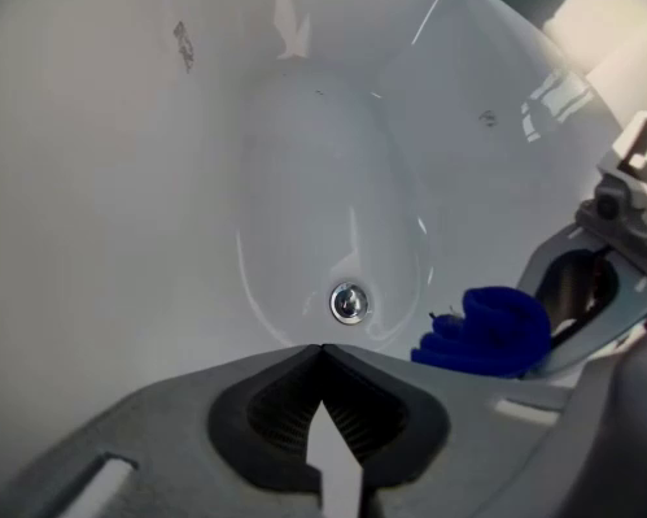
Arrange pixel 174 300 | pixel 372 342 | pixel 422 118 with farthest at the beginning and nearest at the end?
pixel 422 118 → pixel 372 342 → pixel 174 300

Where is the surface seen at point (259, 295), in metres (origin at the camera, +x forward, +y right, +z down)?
(0.269, -0.090, 0.052)

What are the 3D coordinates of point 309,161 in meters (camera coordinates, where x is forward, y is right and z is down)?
(0.362, -0.028, -0.193)

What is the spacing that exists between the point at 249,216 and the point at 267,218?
0.029 meters

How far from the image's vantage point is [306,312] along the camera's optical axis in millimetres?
288

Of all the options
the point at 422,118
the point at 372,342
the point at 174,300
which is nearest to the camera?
the point at 174,300

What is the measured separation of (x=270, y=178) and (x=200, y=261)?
184 mm

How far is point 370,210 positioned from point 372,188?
5.5 cm

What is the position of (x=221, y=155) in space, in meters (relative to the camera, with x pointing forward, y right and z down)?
(0.297, -0.181, -0.183)

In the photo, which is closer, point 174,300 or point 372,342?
point 174,300

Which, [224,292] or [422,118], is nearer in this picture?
[224,292]

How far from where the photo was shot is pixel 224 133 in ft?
1.016

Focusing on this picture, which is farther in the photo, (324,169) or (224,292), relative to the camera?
(324,169)

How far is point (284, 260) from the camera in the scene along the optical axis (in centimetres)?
29.8

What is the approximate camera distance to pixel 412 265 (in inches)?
14.15

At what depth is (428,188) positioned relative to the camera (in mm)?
376

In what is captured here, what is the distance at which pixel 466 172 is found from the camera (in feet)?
1.045

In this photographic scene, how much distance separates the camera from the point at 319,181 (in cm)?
35.6

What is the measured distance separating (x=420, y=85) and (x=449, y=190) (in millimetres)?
301

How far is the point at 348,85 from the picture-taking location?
0.466 meters

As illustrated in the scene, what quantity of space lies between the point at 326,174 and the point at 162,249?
1.014ft

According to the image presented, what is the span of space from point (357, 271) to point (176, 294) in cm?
27.8

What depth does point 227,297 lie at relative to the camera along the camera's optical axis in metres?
0.253
